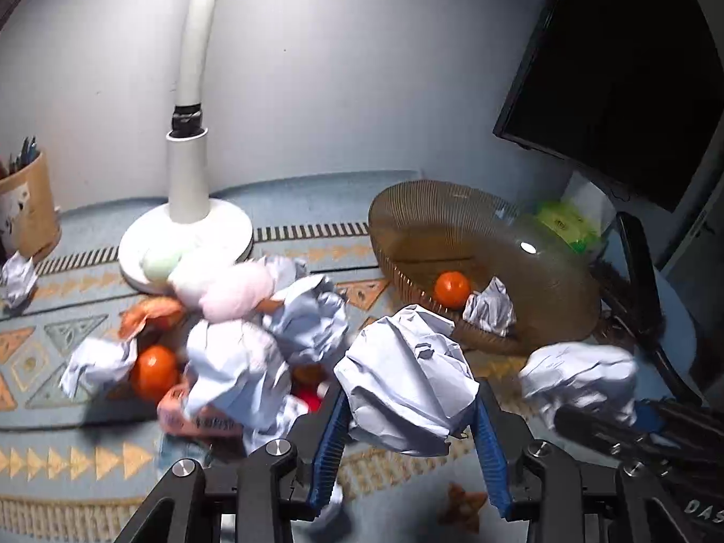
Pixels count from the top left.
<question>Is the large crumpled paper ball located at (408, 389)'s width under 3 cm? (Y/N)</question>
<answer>N</answer>
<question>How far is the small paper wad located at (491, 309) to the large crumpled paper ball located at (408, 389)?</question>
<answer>Roughly 8.3 in</answer>
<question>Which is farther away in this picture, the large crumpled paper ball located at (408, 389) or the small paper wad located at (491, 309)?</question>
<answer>The small paper wad</answer>
